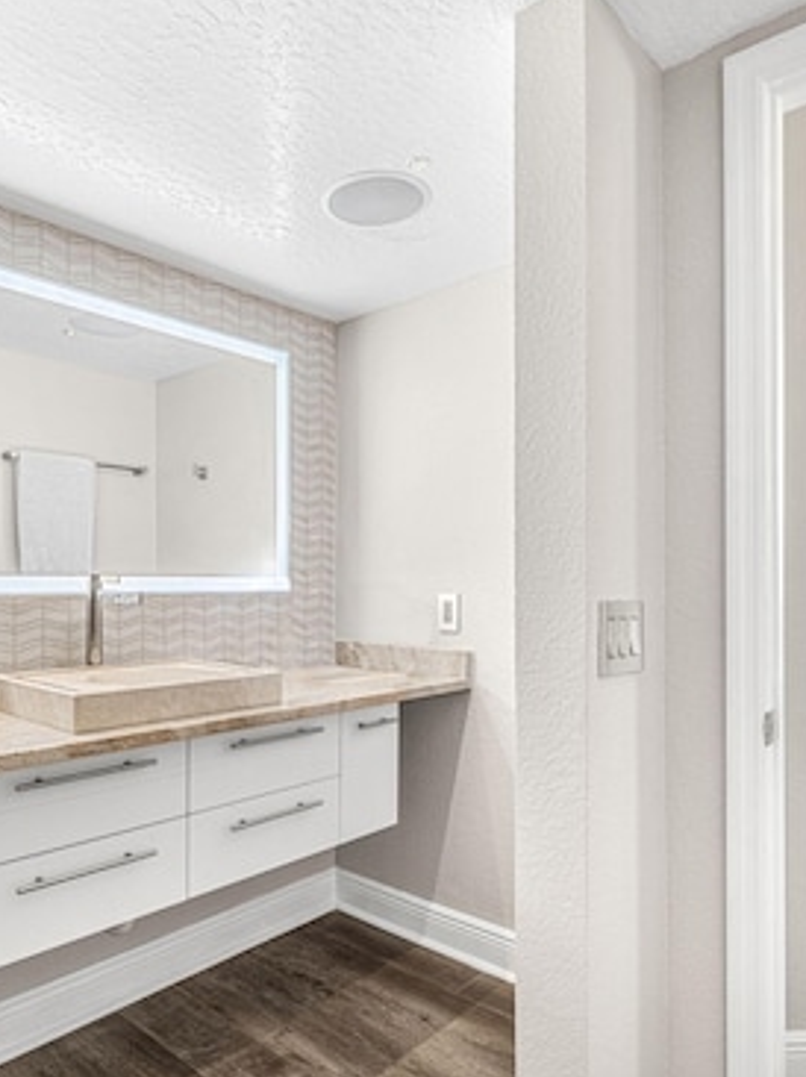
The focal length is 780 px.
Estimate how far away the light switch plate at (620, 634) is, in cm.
128.3
